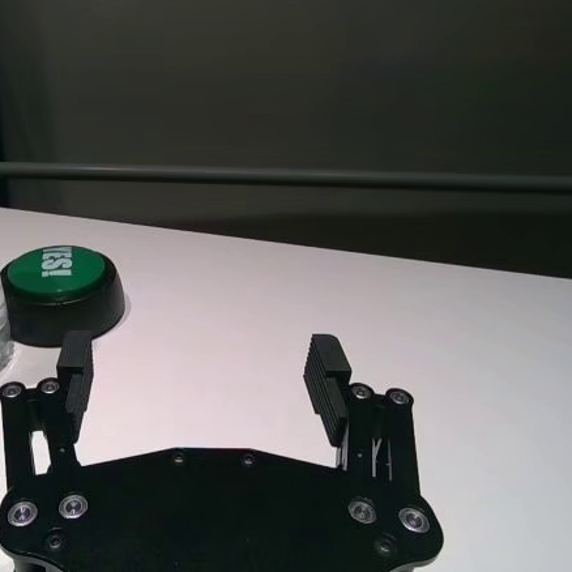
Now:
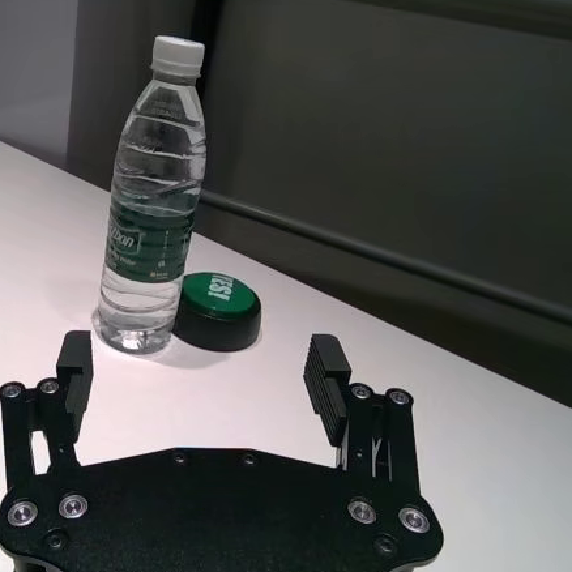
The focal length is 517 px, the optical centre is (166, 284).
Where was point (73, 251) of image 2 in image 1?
out of view
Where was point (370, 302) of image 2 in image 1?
[236, 228]
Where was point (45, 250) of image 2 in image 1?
out of view
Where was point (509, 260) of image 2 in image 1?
[349, 144]
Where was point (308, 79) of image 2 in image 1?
[97, 9]
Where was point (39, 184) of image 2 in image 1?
out of view
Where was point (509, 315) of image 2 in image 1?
[365, 198]
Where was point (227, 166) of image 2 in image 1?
[44, 131]
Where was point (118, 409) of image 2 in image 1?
out of view
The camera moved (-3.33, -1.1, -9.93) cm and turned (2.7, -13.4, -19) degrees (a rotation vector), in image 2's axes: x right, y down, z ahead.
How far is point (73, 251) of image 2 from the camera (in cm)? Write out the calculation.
Match in image 1: out of view, so can't triangulate
Depth: about 54.0 cm
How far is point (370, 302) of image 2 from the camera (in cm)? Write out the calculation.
Match in image 1: (236, 228)
Lens distortion: small
Without the rotation = (236, 228) rotated by (-2.7, 13.4, 19) degrees = (375, 298)
Shift in x = 375 - 370 = 5 px, too small to triangulate
Depth: about 103.6 cm
